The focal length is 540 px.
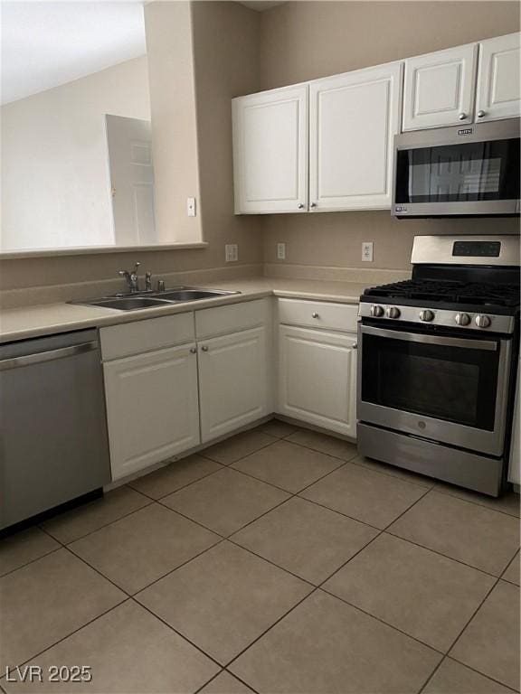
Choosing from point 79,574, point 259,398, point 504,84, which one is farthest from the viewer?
point 259,398

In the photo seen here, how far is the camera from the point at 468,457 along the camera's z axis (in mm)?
2385

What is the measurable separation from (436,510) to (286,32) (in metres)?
2.95

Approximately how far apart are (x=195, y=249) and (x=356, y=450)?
1.57m

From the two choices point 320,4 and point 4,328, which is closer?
point 4,328

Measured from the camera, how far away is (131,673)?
1517 millimetres

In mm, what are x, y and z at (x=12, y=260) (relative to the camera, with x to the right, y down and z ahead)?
(-1195, -416, 2592)

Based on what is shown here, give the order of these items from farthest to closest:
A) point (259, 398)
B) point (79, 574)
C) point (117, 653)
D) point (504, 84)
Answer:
1. point (259, 398)
2. point (504, 84)
3. point (79, 574)
4. point (117, 653)

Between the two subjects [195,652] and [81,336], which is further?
[81,336]

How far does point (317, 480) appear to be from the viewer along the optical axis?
2.60m

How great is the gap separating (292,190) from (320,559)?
6.78 ft

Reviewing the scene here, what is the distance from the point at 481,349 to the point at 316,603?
1219 millimetres

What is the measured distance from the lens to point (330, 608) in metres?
1.76

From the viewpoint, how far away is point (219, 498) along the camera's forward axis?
2459mm

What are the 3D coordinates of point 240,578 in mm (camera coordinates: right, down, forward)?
(-72, 821, 1905)

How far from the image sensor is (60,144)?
557 centimetres

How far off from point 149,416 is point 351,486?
101 centimetres

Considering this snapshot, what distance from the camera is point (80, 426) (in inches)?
89.0

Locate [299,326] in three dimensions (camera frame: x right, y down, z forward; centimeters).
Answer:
(22, -11, 300)

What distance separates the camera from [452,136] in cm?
244

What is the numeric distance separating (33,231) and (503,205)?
212 inches

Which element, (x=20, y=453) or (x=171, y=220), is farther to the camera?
(x=171, y=220)

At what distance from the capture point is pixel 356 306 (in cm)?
273
